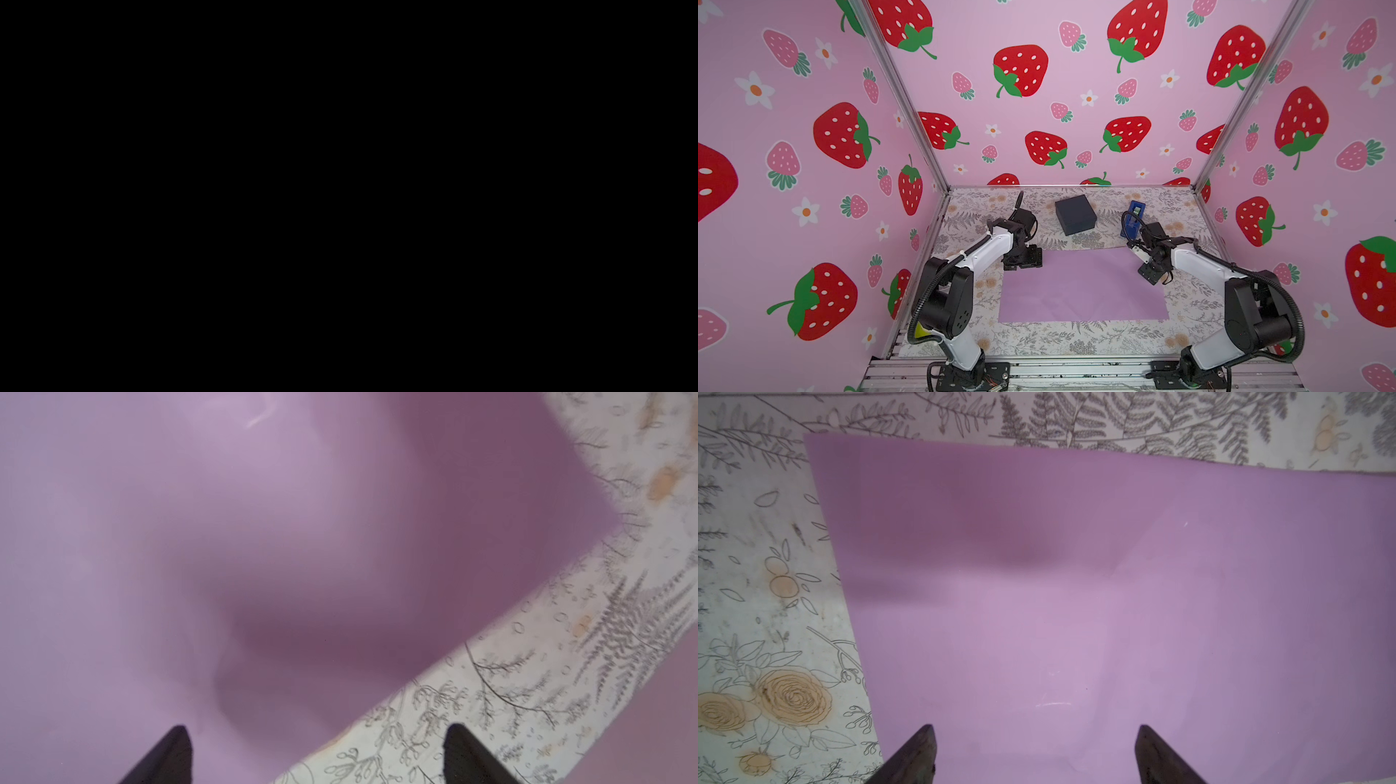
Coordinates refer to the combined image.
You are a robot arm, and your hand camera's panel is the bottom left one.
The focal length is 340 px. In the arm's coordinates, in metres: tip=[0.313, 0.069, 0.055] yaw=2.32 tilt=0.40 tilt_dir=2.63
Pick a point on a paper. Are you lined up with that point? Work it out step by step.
Paper: pixel (99, 465)
Where the gripper would land: (274, 657)
Offset right in the picture ≈ -0.044 m
Offset up in the picture ≈ 0.068 m
Picture right, in the arm's axes = (cos(yaw), sin(yaw)) = (cos(2.32), sin(2.32)) = (-0.681, 0.732)
Picture up, in the arm's axes = (-sin(yaw), cos(yaw)) = (-0.732, -0.681)
Move = offset right * picture right + offset up * picture up = -0.044 * (-0.681, 0.732) + 0.068 * (-0.732, -0.681) = (-0.020, -0.079) m
New position = tip + move = (0.313, 0.069) + (-0.020, -0.079) = (0.293, -0.010) m
Length of the move = sqrt((-0.020)^2 + (-0.079)^2) = 0.081 m
Lined up (within 0.02 m)? 0.081 >= 0.02, so no
